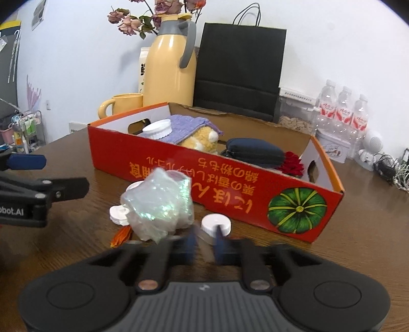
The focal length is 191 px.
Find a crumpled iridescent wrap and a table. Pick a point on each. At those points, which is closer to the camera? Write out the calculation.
Crumpled iridescent wrap: at (158, 204), depth: about 13.8 cm
Table: at (358, 230), depth: about 20.4 cm
Compare the depths: 13.8 < 20.4
Answer: crumpled iridescent wrap
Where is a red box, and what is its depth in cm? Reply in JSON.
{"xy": [181, 159], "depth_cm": 18.9}
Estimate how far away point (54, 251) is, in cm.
13.1
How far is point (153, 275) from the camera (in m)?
0.061
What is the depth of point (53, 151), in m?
0.304
